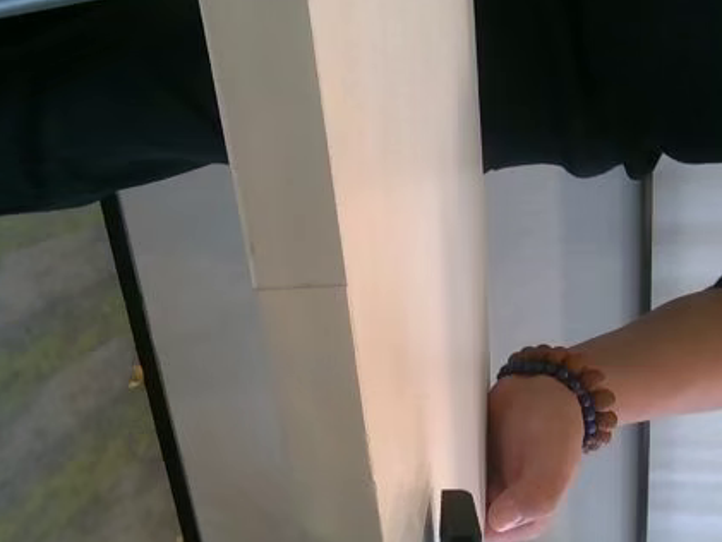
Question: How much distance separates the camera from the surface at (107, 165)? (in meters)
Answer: 0.579 meters.

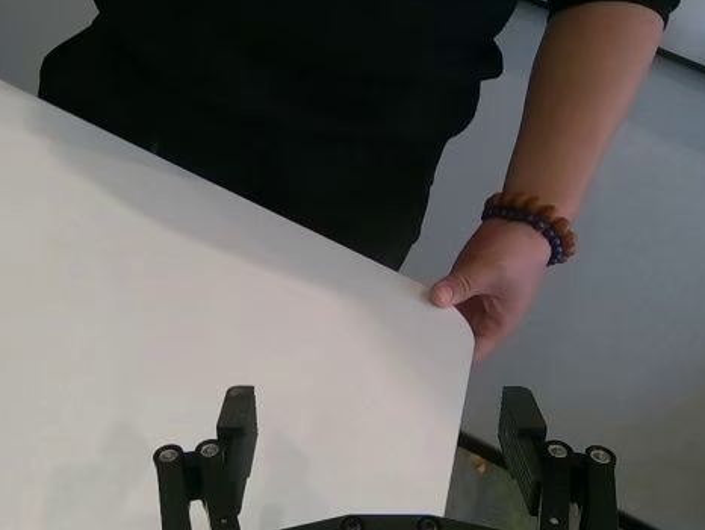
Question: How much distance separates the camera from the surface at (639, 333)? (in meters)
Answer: 1.300 meters.

